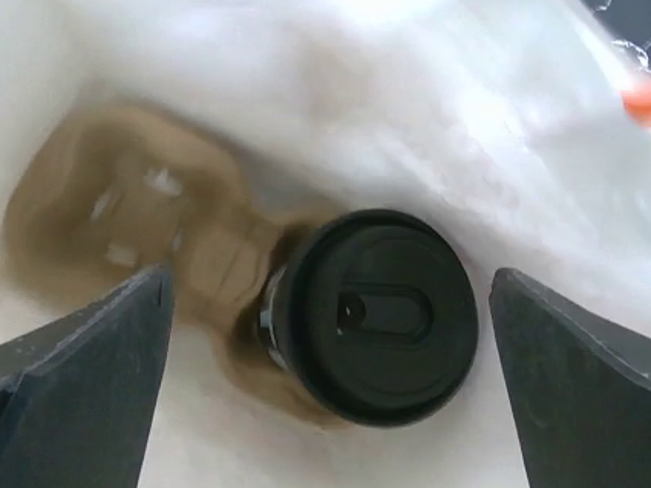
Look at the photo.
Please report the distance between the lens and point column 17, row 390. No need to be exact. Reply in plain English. The distance between the lens and point column 17, row 390 is 8 centimetres.
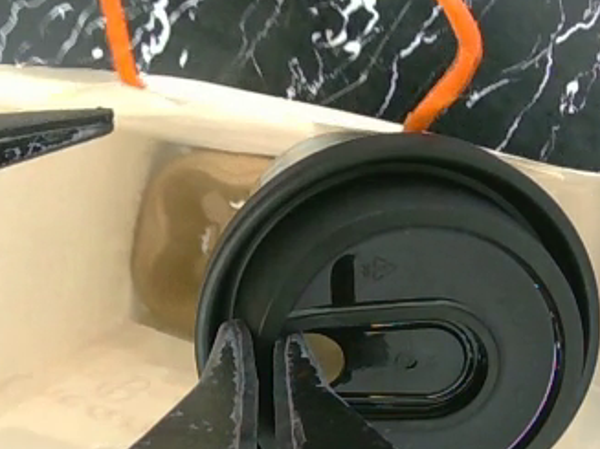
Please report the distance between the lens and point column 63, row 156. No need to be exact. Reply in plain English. The distance between the lens and point column 63, row 156 is 32 centimetres.
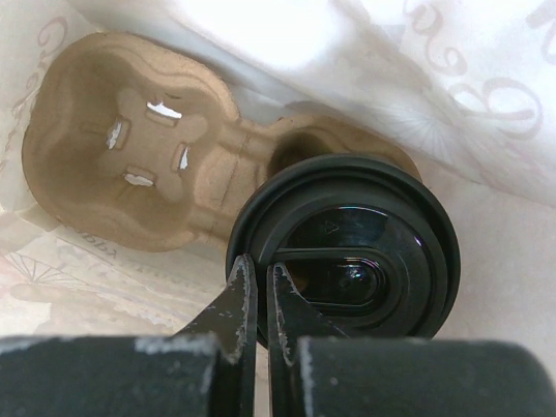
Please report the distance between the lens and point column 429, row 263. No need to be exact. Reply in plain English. The distance between the lens and point column 429, row 263 is 14 centimetres.
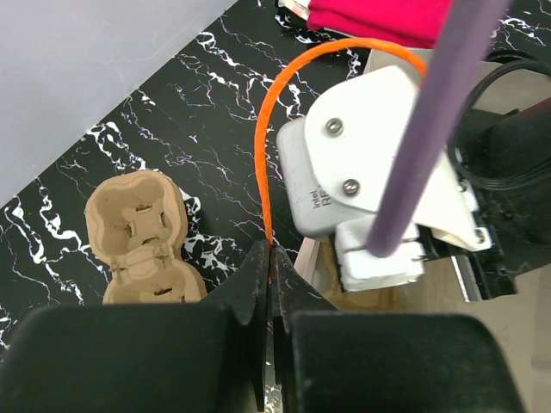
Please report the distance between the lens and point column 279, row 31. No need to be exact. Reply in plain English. The distance between the lens and point column 279, row 31 is 51 centimetres.
